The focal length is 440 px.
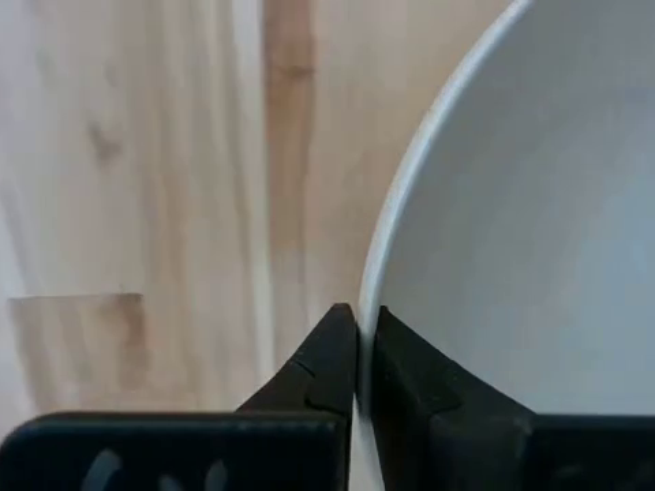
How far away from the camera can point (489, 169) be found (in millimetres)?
119

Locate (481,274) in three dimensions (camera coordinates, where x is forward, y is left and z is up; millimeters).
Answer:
(130, -45, -9)

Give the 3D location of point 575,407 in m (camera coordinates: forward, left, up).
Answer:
(0.149, -0.084, -0.055)

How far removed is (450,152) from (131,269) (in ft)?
0.358

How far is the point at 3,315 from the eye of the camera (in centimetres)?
14.8

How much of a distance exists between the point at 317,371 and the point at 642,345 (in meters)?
0.141

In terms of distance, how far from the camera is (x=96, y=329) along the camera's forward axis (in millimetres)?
153

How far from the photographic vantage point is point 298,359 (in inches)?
2.96

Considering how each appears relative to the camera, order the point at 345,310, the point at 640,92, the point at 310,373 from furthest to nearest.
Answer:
the point at 640,92 > the point at 345,310 > the point at 310,373

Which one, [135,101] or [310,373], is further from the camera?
[135,101]

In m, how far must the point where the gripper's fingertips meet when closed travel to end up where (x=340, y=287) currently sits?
0.050

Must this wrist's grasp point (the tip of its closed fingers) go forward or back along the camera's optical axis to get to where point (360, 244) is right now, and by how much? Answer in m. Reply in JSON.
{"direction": "forward", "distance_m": 0.047}

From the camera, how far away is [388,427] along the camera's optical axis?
0.261ft

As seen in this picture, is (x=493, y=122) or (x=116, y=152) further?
(x=116, y=152)

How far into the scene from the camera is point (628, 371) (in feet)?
0.506

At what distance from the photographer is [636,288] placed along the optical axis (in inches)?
5.89

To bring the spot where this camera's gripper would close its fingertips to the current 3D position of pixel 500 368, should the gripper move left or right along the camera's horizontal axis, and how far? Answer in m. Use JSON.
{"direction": "right", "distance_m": 0.045}

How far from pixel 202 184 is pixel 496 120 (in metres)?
0.090

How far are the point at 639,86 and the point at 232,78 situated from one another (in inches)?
4.66

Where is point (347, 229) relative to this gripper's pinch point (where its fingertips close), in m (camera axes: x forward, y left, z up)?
(0.044, 0.002, 0.025)

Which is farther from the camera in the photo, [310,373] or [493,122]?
[493,122]

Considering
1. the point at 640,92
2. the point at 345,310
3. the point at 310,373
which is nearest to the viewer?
the point at 310,373

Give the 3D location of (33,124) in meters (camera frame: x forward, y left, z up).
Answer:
(0.133, 0.090, 0.037)

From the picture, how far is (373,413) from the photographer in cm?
8.9

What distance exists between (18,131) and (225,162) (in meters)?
0.063

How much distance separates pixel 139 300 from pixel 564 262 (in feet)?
0.465

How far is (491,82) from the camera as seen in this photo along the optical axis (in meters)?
0.105
